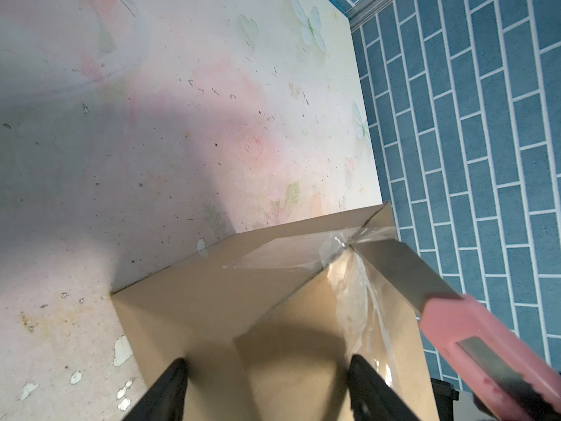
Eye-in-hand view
Measure the straight-line distance from the surface at (330,372) to the surface at (349,276).
Options: 0.037 m | 0.020 m
0.037 m
Measure the straight-line distance from the surface at (328,281) to the surface at (372,80).
Options: 1.460 m | 0.734 m | 0.369 m
0.734 m
Measure the straight-line distance from the surface at (454,231) to the surface at (268,24).
Options: 0.274 m | 0.596 m
0.596 m
Need depth of the surface at (372,80) from the camera.
Options: 0.696 m | 0.076 m | 0.333 m | 0.159 m
0.696 m
Estimate depth: the surface at (328,281).
Options: 0.185 m | 0.051 m | 0.097 m
0.097 m
Between the surface at (330,372) and the surface at (14,329), how much farther out is the latter?
Options: 0.029 m | 0.096 m | 0.065 m | 0.043 m
0.043 m
camera to the surface at (268,24) distance pls
Options: 0.384 m | 0.829 m
0.384 m
